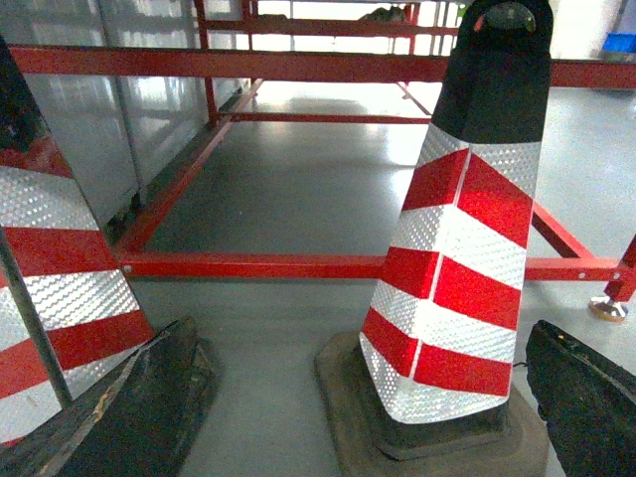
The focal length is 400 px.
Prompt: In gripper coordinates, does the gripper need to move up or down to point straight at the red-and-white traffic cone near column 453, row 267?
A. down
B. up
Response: A.

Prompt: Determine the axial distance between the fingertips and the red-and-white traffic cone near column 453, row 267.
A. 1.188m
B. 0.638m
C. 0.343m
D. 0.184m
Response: C.

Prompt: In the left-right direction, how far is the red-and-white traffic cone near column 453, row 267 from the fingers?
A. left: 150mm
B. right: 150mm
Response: B.

